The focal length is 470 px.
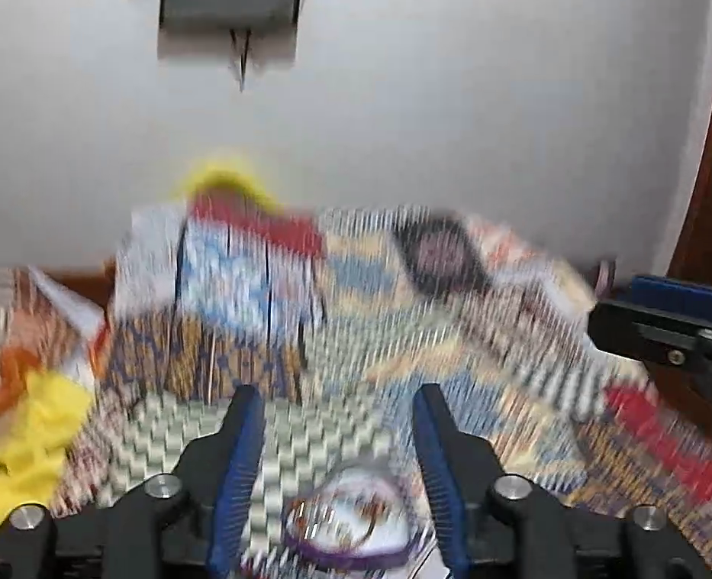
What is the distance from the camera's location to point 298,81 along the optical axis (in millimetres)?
1320

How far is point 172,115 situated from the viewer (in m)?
1.274

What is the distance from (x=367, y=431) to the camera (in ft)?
1.395

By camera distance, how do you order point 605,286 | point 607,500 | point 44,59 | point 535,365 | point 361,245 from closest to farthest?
point 607,500 < point 535,365 < point 361,245 < point 44,59 < point 605,286

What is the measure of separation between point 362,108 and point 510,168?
60.9cm

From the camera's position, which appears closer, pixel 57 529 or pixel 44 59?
pixel 57 529

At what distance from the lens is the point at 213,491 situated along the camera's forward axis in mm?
81

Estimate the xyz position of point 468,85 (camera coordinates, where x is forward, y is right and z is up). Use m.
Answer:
(1.441, 0.381, 0.683)

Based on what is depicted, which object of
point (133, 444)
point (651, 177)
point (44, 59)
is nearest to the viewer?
point (133, 444)

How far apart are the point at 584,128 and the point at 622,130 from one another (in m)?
0.221

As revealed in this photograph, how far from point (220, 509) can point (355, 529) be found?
0.929 feet

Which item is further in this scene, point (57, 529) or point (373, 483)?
point (373, 483)

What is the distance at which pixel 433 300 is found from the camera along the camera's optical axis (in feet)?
2.550

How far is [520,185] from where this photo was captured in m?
1.677

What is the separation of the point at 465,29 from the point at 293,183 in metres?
0.772

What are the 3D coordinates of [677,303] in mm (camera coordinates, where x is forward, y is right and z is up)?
(154, 127, -6)

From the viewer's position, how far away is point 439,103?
1453 millimetres

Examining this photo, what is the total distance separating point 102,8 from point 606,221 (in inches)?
82.46

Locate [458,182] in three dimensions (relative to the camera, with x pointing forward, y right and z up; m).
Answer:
(1.614, 0.365, 0.380)

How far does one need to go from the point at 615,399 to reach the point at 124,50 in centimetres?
145.1

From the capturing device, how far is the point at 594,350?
666 mm

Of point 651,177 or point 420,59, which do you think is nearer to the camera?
point 420,59

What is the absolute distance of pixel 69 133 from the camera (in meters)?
1.203
